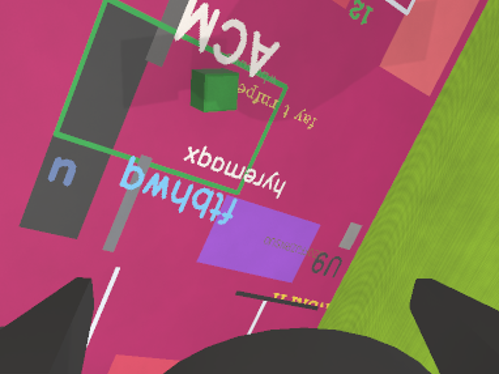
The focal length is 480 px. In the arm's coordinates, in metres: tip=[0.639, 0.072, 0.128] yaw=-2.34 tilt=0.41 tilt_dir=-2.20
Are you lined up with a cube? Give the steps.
Cube: pixel (214, 89)
Going straight down, the gripper lands at: (110, 141)
Offset right in the image ~ 0.061 m
Offset up in the image ~ 0.033 m
Image right, in the arm's axes = (cos(yaw), sin(yaw)) = (cos(-2.34), sin(-2.34)) = (-0.696, -0.718)
Image up, in the arm's axes = (-sin(yaw), cos(yaw)) = (0.718, -0.696)
Move = offset right * image right + offset up * image up = 0.061 * (-0.696, -0.718) + 0.033 * (0.718, -0.696) = (-0.019, -0.067) m
Goal = tip + move = (0.639, 0.072) + (-0.019, -0.067) = (0.620, 0.005) m
Length of the move = sqrt((-0.019)**2 + (-0.067)**2) = 0.070 m
Lined up (within 0.02 m)? 0.070 >= 0.02, so no
